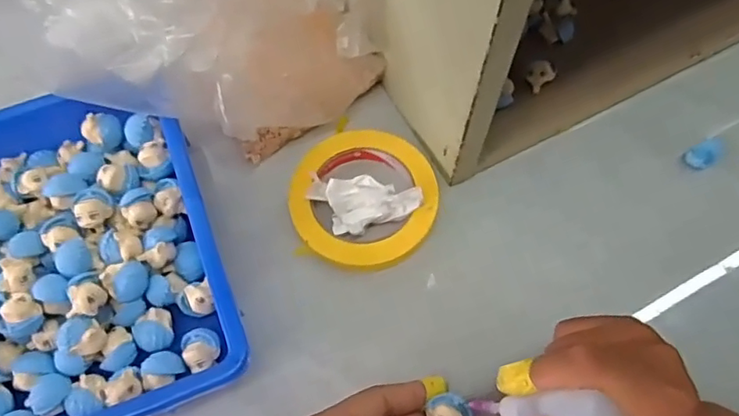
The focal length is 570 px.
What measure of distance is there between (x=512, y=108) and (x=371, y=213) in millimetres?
147

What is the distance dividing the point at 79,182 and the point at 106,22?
0.13m

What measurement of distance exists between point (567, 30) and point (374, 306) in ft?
0.91

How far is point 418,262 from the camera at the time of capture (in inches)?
18.11

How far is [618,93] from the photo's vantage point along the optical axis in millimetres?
476

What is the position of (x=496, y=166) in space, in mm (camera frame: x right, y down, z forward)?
(99, -32, 448)

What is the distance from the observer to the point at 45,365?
0.37 meters

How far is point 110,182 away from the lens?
0.41 meters

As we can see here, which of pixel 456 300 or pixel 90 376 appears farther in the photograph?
pixel 456 300

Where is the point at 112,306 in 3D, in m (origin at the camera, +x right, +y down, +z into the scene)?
(-0.176, 0.068, 0.389)

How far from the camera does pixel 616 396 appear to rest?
0.886ft

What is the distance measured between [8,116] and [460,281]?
372 millimetres

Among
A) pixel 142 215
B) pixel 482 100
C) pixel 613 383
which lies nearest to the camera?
pixel 613 383

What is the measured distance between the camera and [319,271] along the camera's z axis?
0.46 meters

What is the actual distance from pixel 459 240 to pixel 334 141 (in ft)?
0.41

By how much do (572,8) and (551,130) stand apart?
0.366 feet

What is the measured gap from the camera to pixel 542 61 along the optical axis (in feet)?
1.49

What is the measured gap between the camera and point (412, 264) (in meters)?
0.46

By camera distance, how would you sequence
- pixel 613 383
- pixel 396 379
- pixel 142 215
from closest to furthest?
pixel 613 383, pixel 142 215, pixel 396 379

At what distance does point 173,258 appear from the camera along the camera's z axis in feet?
1.29

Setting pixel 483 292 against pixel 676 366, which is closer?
pixel 676 366

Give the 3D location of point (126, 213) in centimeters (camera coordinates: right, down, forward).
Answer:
(-17.0, 0.4, 39.8)
